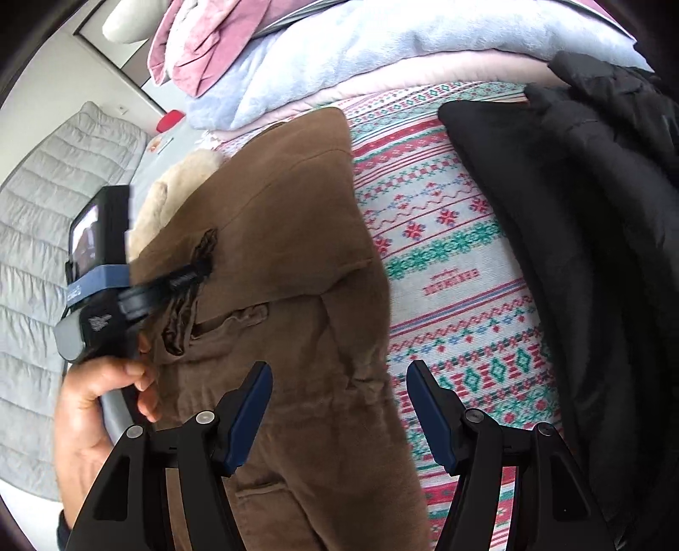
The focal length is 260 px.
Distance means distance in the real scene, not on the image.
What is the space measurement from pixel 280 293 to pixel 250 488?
16.4 centimetres

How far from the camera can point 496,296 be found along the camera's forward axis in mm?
166

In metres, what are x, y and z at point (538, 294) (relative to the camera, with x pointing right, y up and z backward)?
(0.114, 0.003, -0.121)

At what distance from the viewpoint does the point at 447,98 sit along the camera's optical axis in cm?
24.7

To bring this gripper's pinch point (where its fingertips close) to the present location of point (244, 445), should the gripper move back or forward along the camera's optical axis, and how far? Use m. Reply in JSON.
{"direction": "back", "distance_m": 0.055}

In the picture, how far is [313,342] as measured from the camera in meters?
0.19

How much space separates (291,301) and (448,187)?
171 millimetres

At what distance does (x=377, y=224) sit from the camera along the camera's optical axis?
0.23 meters

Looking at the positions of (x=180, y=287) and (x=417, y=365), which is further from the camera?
(x=180, y=287)

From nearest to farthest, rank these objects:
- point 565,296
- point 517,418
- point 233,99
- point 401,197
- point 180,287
point 565,296
point 517,418
point 180,287
point 401,197
point 233,99

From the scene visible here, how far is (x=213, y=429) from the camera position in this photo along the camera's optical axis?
69 mm

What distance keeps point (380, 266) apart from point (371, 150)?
160 millimetres

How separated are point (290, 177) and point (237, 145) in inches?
12.04

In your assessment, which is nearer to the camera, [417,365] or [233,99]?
[417,365]

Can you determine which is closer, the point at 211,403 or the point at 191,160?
the point at 211,403

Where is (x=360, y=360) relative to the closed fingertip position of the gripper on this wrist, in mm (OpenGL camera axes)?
(11, -3, -34)

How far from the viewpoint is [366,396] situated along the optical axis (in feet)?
0.49

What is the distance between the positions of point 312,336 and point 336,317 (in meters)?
0.02

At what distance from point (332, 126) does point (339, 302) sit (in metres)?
0.20

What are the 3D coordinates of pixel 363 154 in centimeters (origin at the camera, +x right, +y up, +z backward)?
(2.5, 16.7, -27.0)

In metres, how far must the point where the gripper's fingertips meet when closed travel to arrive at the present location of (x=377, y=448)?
0.06

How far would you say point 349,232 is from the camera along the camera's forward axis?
0.20 m

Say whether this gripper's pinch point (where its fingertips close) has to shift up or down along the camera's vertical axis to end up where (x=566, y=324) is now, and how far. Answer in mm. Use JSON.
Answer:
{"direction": "up", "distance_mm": 24}

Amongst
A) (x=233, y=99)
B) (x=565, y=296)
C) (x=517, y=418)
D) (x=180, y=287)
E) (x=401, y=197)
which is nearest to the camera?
(x=565, y=296)

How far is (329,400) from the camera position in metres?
0.16

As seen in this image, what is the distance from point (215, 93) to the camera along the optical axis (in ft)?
0.95

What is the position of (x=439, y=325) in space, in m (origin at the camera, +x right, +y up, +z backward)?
(0.071, -0.019, -0.179)
